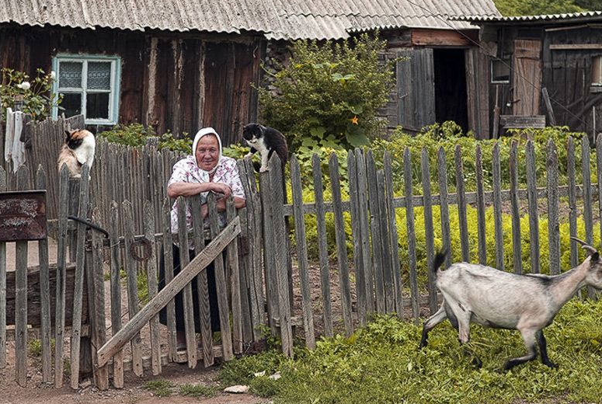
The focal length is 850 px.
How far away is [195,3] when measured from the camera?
14569 mm

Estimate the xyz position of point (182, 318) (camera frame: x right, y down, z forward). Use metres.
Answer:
(-0.78, 0.76, 5.52)

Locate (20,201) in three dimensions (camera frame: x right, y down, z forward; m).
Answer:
(-1.62, 0.00, 4.88)

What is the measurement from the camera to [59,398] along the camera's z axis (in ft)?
16.4

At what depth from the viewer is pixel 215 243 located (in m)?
5.40

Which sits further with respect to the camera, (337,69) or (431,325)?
(337,69)

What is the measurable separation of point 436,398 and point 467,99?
48.6 ft

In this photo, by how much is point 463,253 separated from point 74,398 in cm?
281

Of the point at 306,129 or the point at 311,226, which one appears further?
the point at 306,129

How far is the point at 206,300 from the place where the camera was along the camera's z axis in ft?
17.9

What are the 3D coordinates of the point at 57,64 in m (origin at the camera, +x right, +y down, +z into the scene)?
(-3.98, -2.24, 13.70)

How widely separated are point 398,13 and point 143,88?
585 cm

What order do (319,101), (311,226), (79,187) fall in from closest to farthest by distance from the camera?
(79,187) < (311,226) < (319,101)

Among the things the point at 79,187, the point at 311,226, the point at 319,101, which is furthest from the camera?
the point at 319,101

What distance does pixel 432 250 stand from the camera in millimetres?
6001

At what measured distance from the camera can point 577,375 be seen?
5.13 meters

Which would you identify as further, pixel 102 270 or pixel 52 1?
pixel 52 1

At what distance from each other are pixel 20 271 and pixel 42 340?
44 centimetres

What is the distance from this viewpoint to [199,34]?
47.1 feet

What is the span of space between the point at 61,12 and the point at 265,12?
3587 millimetres

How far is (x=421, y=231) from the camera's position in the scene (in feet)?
27.1

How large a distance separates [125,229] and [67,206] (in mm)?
385

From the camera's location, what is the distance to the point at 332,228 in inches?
335
